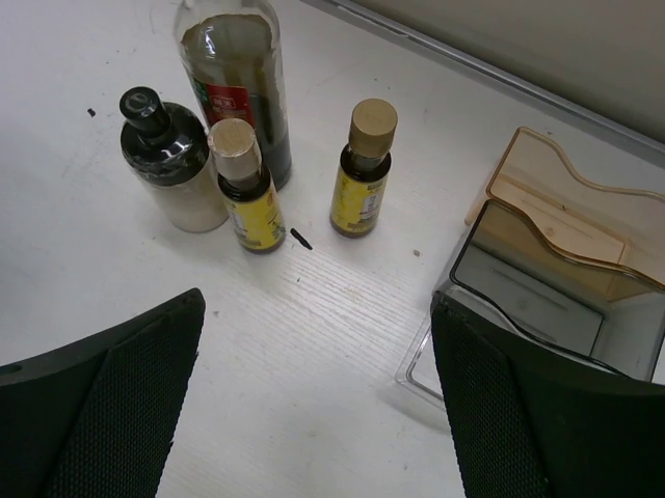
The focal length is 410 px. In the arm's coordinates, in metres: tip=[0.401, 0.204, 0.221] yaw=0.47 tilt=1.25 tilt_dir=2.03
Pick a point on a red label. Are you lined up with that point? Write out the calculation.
Red label: pixel (222, 103)
Where the gripper would land if lowered straight down: (316, 361)
Offset right in the image ~ -0.064 m
Offset up in the image ~ 0.148 m
Image right, in the arm's axes = (cos(yaw), sin(yaw)) = (cos(0.47), sin(0.47)) = (0.892, 0.453)
Image up, in the arm's axes = (-sin(yaw), cos(yaw)) = (-0.453, 0.892)
Move = offset right * image right + offset up * image up = -0.064 * (0.892, 0.453) + 0.148 * (-0.453, 0.892) = (-0.124, 0.103) m
New position = tip + move = (0.401, 0.204) + (-0.124, 0.103) = (0.277, 0.307) m
Distance to move = sqrt((-0.124)**2 + 0.103**2) = 0.161 m
Lined up (within 0.02 m)? 0.161 >= 0.02, so no
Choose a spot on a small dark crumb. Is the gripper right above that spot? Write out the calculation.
Small dark crumb: pixel (301, 239)
Where the gripper would land if lowered straight down: (316, 361)
Offset right in the image ~ -0.016 m
Offset up in the image ~ 0.111 m
Image right, in the arm's axes = (cos(yaw), sin(yaw)) = (cos(0.47), sin(0.47)) = (0.892, 0.453)
Image up, in the arm's axes = (-sin(yaw), cos(yaw)) = (-0.453, 0.892)
Move = offset right * image right + offset up * image up = -0.016 * (0.892, 0.453) + 0.111 * (-0.453, 0.892) = (-0.065, 0.092) m
New position = tip + move = (0.401, 0.204) + (-0.065, 0.092) = (0.336, 0.296) m
Distance to move = sqrt((-0.065)**2 + 0.092**2) = 0.113 m
Lined up (within 0.02 m)? 0.113 >= 0.02, so no
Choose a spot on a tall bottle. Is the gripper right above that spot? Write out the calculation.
Tall bottle: pixel (227, 38)
Where the gripper would land if lowered straight down: (316, 361)
Offset right in the image ~ -0.055 m
Offset up in the image ~ 0.163 m
Image right, in the arm's axes = (cos(yaw), sin(yaw)) = (cos(0.47), sin(0.47)) = (0.892, 0.453)
Image up, in the arm's axes = (-sin(yaw), cos(yaw)) = (-0.453, 0.892)
Move = offset right * image right + offset up * image up = -0.055 * (0.892, 0.453) + 0.163 * (-0.453, 0.892) = (-0.123, 0.120) m
New position = tip + move = (0.401, 0.204) + (-0.123, 0.120) = (0.278, 0.324) m
Distance to move = sqrt((-0.123)**2 + 0.120**2) = 0.172 m
Lined up (within 0.02 m)? 0.172 >= 0.02, so no
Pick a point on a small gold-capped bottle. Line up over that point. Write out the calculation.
Small gold-capped bottle: pixel (366, 160)
Where the gripper would land if lowered straight down: (316, 361)
Offset right in the image ~ 0.031 m
Offset up in the image ~ 0.118 m
Image right, in the arm's axes = (cos(yaw), sin(yaw)) = (cos(0.47), sin(0.47)) = (0.892, 0.453)
Image up, in the arm's axes = (-sin(yaw), cos(yaw)) = (-0.453, 0.892)
Move = offset right * image right + offset up * image up = 0.031 * (0.892, 0.453) + 0.118 * (-0.453, 0.892) = (-0.026, 0.119) m
New position = tip + move = (0.401, 0.204) + (-0.026, 0.119) = (0.375, 0.323) m
Distance to move = sqrt((-0.026)**2 + 0.119**2) = 0.122 m
Lined up to begin with (within 0.02 m)? 0.122 >= 0.02, so no
